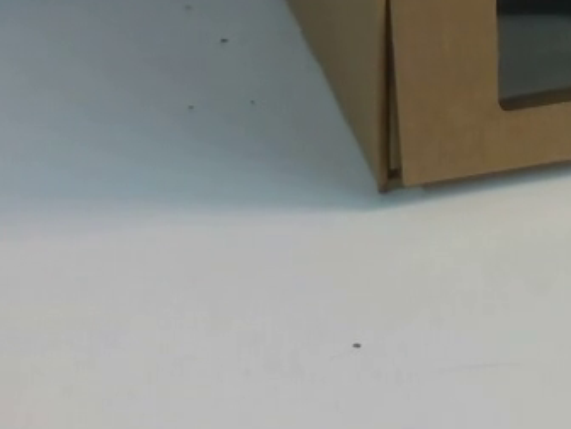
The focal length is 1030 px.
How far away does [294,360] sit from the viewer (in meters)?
0.35

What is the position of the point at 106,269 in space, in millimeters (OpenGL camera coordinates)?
(-68, -21, -397)

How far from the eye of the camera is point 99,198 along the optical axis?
439mm

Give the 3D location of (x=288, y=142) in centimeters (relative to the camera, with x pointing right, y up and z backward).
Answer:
(0.1, 3.3, -46.8)

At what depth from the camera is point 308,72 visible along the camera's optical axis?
1.722 ft

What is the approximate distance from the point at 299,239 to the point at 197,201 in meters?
0.05

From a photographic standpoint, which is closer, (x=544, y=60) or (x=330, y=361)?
(x=330, y=361)

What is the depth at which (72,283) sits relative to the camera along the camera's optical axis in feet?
1.28

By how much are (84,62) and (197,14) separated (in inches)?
3.11

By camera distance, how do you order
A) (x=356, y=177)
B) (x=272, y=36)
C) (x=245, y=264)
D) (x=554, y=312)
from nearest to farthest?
(x=554, y=312) < (x=245, y=264) < (x=356, y=177) < (x=272, y=36)

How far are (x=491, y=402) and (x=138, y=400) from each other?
114mm

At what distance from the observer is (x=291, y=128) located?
1.569ft

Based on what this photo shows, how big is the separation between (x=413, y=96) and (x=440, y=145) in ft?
0.09

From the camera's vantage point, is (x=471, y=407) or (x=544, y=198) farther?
(x=544, y=198)

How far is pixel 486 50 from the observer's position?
39.1 centimetres

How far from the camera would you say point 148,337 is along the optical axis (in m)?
0.36

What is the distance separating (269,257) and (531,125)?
12.0 cm

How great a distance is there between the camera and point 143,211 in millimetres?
428

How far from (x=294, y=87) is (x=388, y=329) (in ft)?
0.62

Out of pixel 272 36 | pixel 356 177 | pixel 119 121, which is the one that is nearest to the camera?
pixel 356 177

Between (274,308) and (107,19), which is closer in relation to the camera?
(274,308)

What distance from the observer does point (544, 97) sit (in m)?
0.41

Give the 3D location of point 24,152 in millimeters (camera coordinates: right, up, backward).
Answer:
(-117, 28, -475)
